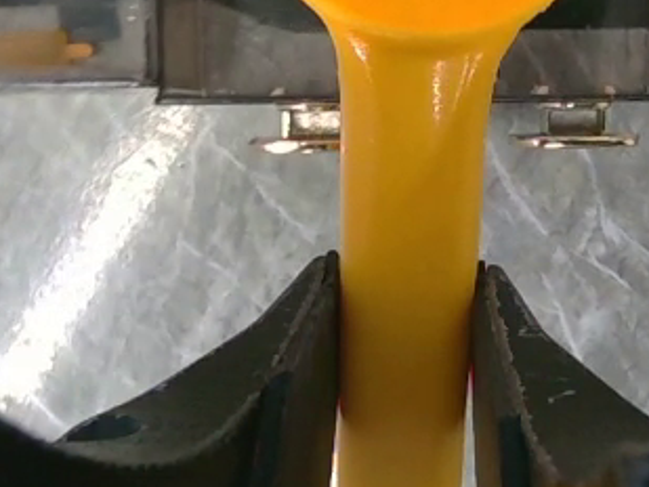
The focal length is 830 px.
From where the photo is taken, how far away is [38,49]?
27.6cm

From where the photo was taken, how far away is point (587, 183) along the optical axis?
282 millimetres

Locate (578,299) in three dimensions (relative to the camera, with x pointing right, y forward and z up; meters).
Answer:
(0.092, 0.289, -0.020)

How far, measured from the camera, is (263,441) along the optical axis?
8.2 centimetres

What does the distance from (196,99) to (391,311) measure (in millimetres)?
164

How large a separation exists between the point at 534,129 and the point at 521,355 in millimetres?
194

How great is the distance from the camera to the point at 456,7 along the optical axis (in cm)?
11.4

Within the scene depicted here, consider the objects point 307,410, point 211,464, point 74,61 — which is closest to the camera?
point 211,464

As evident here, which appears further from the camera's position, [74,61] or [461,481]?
[74,61]

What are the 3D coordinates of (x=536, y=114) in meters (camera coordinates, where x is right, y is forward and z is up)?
(0.074, 0.278, 0.045)

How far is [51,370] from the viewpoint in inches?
11.57

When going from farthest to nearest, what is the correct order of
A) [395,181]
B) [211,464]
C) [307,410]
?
[395,181] → [307,410] → [211,464]

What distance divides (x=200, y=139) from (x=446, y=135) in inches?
6.70

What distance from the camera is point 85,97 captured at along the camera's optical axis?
0.918 feet

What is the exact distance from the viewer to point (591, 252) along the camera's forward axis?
0.940 ft

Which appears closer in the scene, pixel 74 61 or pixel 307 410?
pixel 307 410

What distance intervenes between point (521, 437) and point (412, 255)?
0.056 metres

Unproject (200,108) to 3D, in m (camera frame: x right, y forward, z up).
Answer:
(-0.040, 0.279, 0.045)

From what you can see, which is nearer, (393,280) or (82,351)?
(393,280)

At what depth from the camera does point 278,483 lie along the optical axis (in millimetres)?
85

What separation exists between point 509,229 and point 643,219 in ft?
0.163

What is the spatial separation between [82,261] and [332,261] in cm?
16.4

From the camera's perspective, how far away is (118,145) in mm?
282
